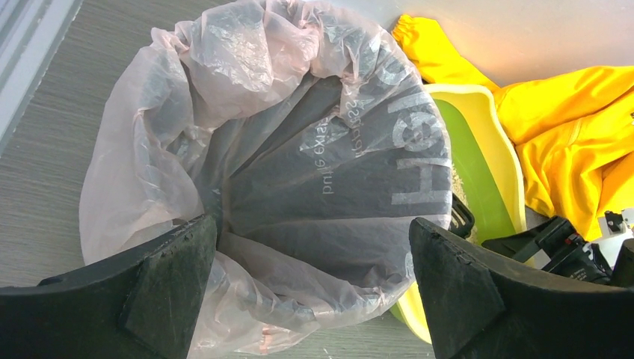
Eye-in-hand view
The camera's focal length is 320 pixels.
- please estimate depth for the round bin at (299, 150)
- Its depth is about 299 mm.
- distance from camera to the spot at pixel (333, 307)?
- Its depth is about 177 mm.
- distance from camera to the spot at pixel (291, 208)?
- About 329 mm.
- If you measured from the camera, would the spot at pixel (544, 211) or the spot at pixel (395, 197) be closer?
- The spot at pixel (395, 197), by the look of it.
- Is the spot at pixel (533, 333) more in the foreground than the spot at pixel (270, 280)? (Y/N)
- Y
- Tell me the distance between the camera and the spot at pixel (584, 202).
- Estimated at 625 mm.
